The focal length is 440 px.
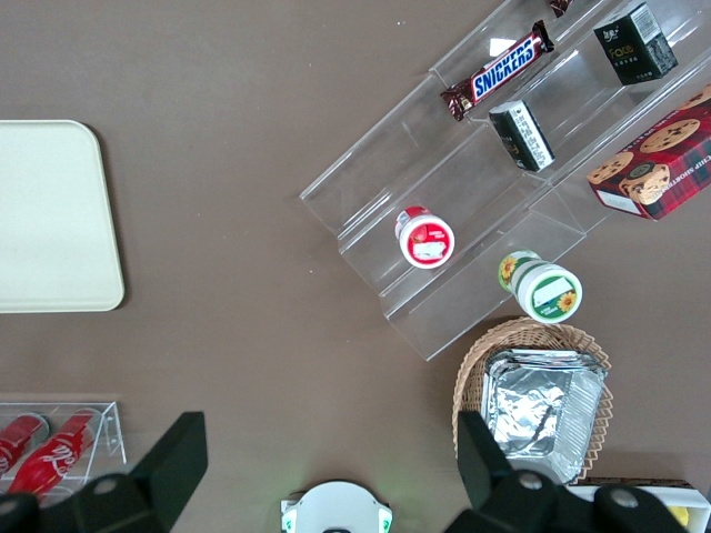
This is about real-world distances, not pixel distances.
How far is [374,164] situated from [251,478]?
0.534 m

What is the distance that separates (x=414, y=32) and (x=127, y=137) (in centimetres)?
37.7

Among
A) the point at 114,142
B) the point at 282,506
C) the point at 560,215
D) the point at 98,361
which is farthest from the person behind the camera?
the point at 282,506

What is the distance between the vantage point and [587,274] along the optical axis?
0.631 meters

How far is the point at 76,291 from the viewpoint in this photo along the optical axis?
0.611m

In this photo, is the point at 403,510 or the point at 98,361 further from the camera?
the point at 403,510

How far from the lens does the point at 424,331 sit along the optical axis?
22.37 inches

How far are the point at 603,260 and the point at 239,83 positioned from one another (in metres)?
0.543

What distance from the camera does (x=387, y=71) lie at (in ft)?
1.780

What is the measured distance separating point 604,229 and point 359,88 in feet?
1.265

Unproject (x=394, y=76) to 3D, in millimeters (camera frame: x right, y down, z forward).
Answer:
(40, -231, 545)

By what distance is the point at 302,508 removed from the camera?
0.687 m

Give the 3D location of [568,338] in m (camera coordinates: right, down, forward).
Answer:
(0.293, 0.107, 0.630)

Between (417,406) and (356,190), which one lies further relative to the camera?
(417,406)

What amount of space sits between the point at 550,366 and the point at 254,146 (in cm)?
49.0

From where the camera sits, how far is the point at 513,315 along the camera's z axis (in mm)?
658

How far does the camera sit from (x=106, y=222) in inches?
22.97

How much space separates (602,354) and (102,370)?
718 millimetres

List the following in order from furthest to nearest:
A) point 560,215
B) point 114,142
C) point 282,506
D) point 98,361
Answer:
point 282,506 > point 98,361 > point 114,142 > point 560,215

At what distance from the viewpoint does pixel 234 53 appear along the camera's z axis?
53.1cm

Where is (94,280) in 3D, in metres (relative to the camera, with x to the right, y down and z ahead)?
(-0.366, 0.024, 0.608)

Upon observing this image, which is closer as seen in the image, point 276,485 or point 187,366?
point 187,366

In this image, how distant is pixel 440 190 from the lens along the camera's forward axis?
585mm
